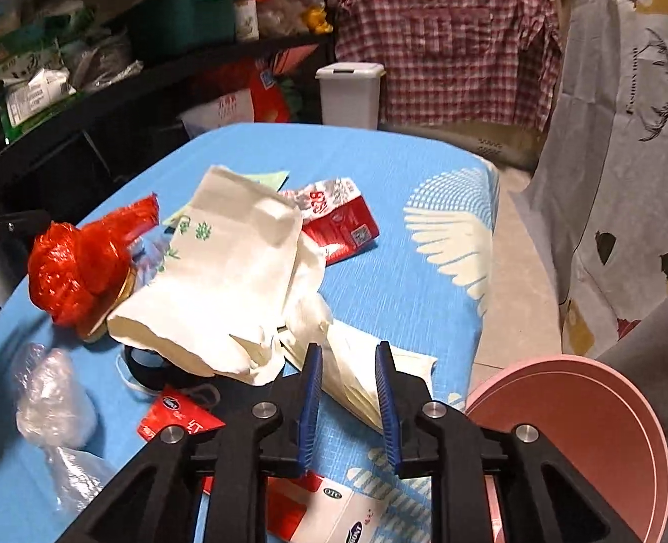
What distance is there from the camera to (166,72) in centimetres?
38.0

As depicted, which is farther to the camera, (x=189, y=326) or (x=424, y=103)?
(x=424, y=103)

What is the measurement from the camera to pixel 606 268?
1.205 ft

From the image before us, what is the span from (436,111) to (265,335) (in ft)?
3.619

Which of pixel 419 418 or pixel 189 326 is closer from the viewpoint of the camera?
pixel 419 418

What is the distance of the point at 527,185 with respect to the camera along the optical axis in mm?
954

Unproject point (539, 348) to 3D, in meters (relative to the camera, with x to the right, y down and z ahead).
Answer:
(0.410, 0.153, 0.498)

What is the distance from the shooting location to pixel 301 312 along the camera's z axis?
0.476ft

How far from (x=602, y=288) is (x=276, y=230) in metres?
0.531

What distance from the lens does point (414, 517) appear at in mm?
103

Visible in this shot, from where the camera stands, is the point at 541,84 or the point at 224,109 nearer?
the point at 224,109

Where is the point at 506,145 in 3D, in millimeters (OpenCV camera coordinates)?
(686, -514, 1013)

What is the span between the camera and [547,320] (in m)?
0.539

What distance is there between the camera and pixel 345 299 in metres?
0.205

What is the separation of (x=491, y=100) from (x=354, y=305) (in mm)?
1058

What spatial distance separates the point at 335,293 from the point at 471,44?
106.7cm

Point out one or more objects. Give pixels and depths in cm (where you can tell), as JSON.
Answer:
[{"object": "clear plastic bag", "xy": [53, 401]}, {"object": "table", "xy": [397, 261], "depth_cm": 22.8}, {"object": "white lidded bin", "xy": [350, 94], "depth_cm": 85.8}, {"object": "red-and-white carton", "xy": [342, 221], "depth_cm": 22.7}, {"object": "pink round bin", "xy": [577, 431], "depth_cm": 20.2}, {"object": "red-and-white box", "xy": [328, 521], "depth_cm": 9.1}]

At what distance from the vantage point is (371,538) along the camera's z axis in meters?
0.095
